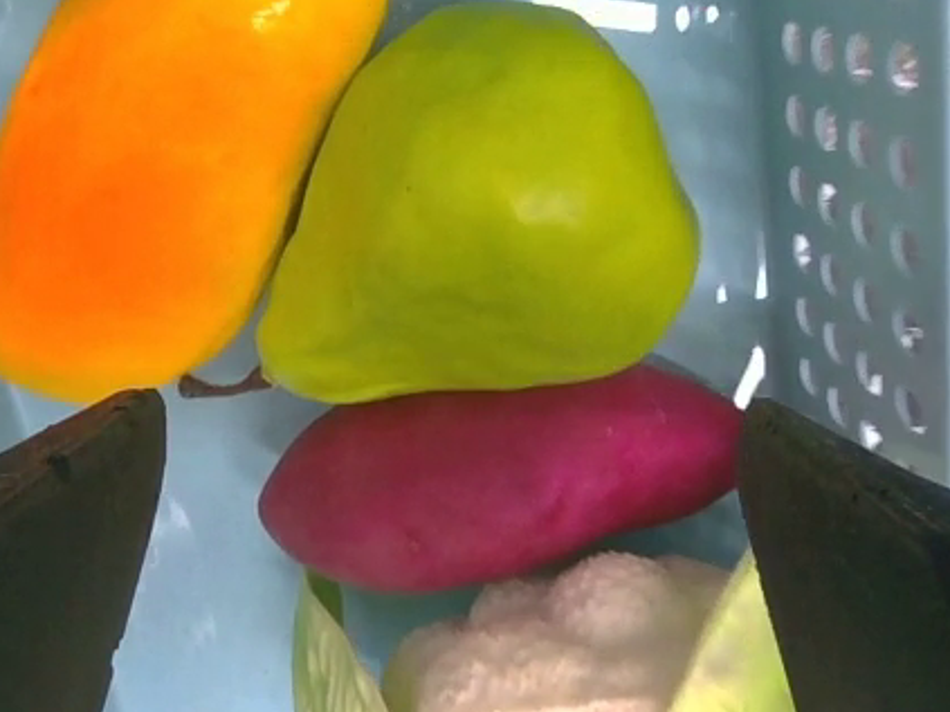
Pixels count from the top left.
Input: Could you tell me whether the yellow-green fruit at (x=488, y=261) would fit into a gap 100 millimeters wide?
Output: yes
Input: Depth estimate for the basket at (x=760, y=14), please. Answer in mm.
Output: 207 millimeters
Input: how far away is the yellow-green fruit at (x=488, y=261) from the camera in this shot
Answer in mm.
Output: 158 millimeters
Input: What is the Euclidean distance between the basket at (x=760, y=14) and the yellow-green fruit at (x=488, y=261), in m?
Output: 0.094 meters
